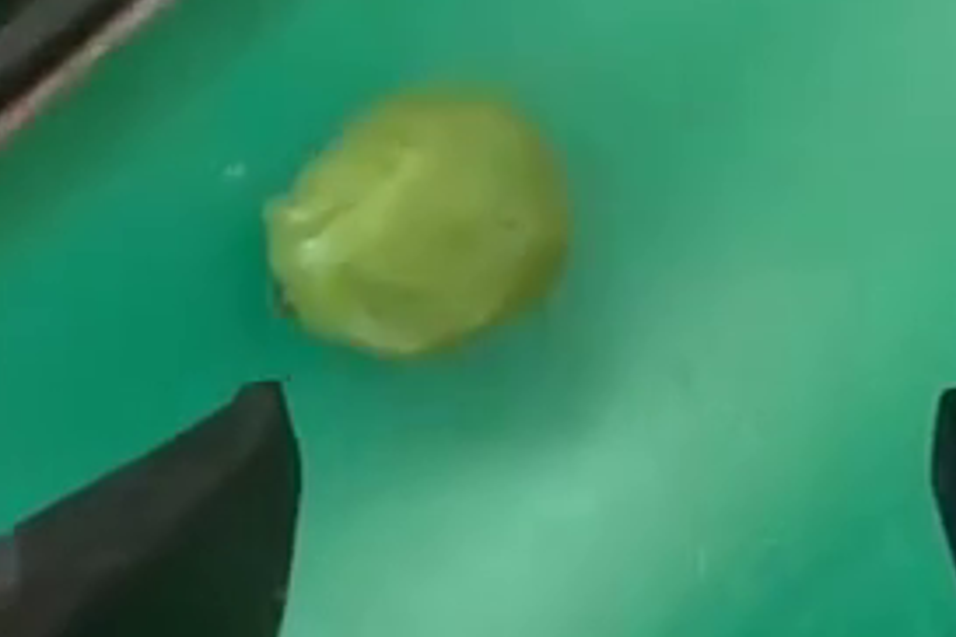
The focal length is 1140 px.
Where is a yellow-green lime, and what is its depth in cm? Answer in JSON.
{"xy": [418, 225], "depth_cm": 17.8}
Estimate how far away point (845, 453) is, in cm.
24.0
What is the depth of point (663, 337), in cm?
23.3
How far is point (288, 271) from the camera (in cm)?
18.2
